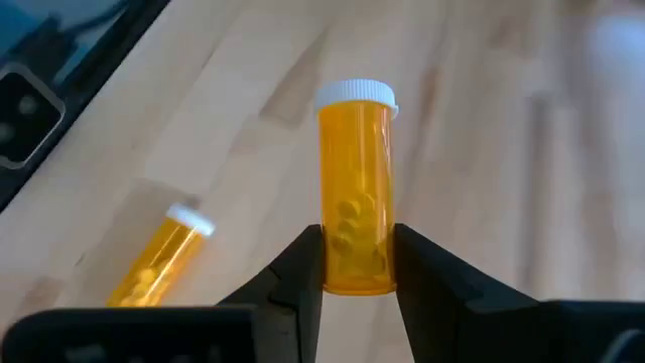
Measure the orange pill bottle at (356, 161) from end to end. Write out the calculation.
Physical span ≈ 6.5 cm
Edge pixels: (356, 79), (356, 294)
Span in pixels = 294 - 79 = 215 px
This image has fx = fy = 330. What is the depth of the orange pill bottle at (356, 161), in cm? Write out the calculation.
Distance from the camera = focal length × physical span / span in pixels = 330 × 6.5 / 215 = 10.0 cm
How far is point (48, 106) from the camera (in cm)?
18.3
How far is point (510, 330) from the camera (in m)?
0.045
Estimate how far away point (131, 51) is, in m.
0.232
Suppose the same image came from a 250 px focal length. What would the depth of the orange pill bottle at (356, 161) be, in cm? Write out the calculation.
Distance from the camera = focal length × physical span / span in pixels = 250 × 6.5 / 215 = 7.6 cm
